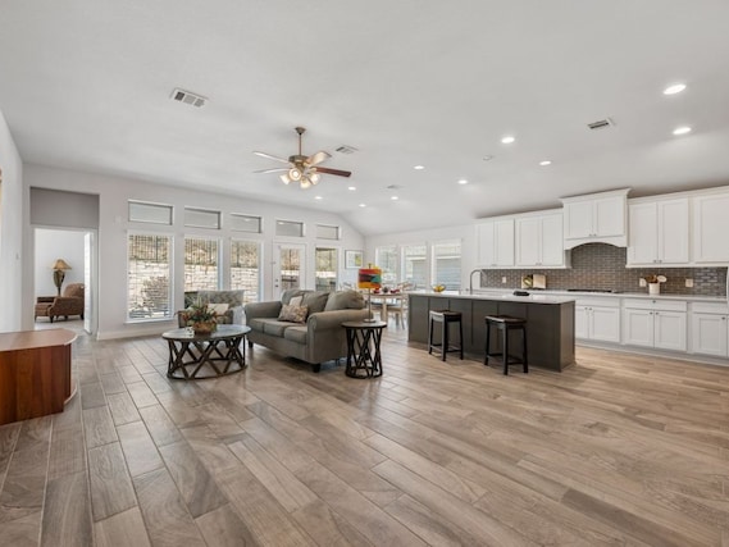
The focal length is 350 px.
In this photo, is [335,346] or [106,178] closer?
[335,346]

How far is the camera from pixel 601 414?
2.93 meters

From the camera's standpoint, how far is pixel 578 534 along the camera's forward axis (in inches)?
62.2

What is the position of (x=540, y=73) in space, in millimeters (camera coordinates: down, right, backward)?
(-1684, 1484, -2907)

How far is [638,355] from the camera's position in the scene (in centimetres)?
499

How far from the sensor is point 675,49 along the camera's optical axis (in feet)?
8.24

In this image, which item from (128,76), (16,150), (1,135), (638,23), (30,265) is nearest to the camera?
(638,23)

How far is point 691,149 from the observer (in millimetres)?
4307

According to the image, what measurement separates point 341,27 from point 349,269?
805 centimetres

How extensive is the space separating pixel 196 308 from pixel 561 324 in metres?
4.43

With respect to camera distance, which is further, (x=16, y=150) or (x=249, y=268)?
(x=249, y=268)

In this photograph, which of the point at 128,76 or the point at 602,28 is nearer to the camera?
the point at 602,28

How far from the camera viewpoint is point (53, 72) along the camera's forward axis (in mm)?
3172

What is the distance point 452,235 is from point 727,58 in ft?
20.0

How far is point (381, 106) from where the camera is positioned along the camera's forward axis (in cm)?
360

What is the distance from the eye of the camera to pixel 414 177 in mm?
6194

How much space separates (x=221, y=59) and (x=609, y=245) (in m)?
6.20

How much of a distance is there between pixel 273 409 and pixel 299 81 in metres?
2.91

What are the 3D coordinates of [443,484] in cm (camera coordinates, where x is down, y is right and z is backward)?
(120, 45, -198)

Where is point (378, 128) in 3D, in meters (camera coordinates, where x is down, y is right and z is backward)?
(-1.71, 0.17, -4.15)

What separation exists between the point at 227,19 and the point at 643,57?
308 centimetres

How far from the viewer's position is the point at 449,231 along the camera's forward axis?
8.71 metres

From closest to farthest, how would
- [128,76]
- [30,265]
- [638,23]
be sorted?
[638,23] → [128,76] → [30,265]
